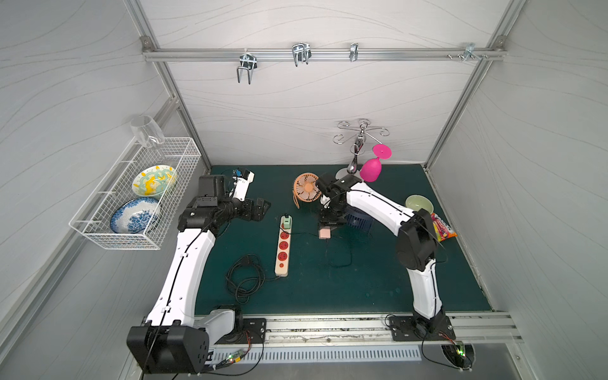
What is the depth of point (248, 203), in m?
0.657
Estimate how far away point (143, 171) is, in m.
0.703
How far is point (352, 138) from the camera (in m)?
0.945
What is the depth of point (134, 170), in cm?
70.2
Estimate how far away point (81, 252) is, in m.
0.544
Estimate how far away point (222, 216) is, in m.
0.545
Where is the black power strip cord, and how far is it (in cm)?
(253, 277), 84.0 cm
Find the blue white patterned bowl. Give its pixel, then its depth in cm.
(136, 215), 64.4 cm
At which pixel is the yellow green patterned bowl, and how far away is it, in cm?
(155, 181), 72.4 cm
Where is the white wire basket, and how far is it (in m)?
(137, 204), 0.642 m
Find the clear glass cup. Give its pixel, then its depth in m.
(143, 126), 0.647 m
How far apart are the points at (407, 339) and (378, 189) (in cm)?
62.5
